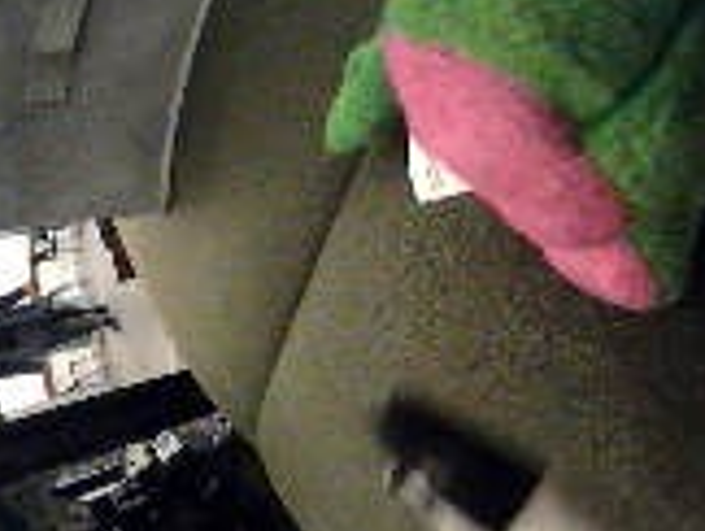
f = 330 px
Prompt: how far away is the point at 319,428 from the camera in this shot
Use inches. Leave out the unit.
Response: 6.5

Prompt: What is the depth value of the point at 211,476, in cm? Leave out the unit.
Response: 51.1

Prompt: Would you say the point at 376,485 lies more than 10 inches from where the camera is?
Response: no

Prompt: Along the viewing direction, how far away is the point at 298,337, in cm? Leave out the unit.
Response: 17.2

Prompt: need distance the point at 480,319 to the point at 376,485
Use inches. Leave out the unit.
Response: 4.0

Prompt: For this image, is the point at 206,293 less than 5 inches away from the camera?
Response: no

